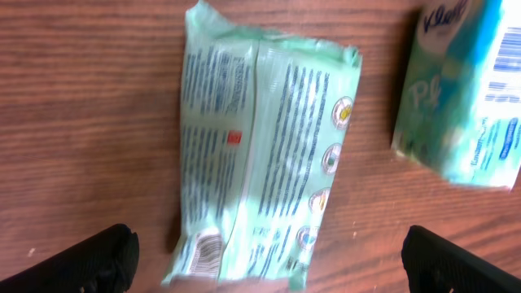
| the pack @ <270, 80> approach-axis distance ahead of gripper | 3.2 cm |
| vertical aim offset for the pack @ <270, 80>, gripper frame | Up by 5.0 cm |
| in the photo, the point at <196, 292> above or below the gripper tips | Below |
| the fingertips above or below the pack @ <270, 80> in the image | Below |
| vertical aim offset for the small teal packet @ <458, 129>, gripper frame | Up by 3.6 cm |
